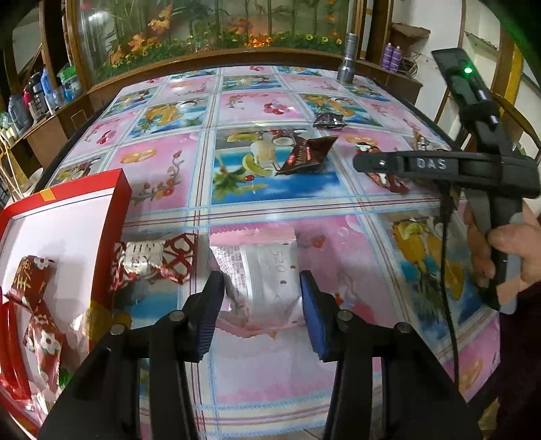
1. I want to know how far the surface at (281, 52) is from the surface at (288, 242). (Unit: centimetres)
130.3 centimetres
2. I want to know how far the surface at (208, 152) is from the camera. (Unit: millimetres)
217 millimetres
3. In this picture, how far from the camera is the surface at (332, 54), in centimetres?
98.1 centimetres
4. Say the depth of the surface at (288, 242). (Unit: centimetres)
12.4 centimetres
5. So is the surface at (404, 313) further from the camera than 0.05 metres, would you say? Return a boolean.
true
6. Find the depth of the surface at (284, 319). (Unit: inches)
4.0 inches
